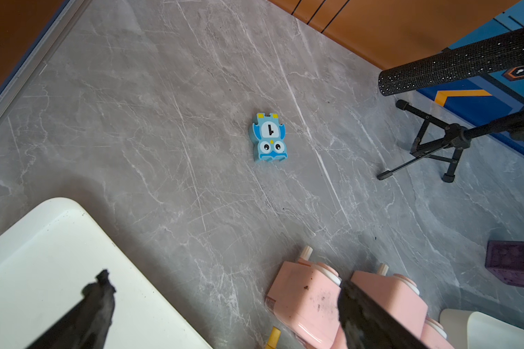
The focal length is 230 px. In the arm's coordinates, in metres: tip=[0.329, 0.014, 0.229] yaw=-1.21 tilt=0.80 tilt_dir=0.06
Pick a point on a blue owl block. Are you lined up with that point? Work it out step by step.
Blue owl block: pixel (266, 131)
Spot straight below the gripper: (180, 254)
Gap right in the image ≈ 0.117 m
Gap up in the image ≈ 0.163 m
Image right, in the arm's axes = (cos(yaw), sin(yaw)) = (cos(-1.21), sin(-1.21)) = (0.353, -0.936)
Image up, in the arm's axes = (-sin(yaw), cos(yaw)) = (0.936, 0.353)
Move = gap right × image right + gap up × image up = 0.117 × (0.353, -0.936) + 0.163 × (0.936, 0.353) = (0.194, -0.052) m
New position = tip + move = (0.329, 0.014) + (0.194, -0.052) = (0.523, -0.038) m
Length of the move = √(0.194² + (-0.052)²) = 0.201 m
Lined up (within 0.02 m)? 0.201 ≥ 0.02, so no
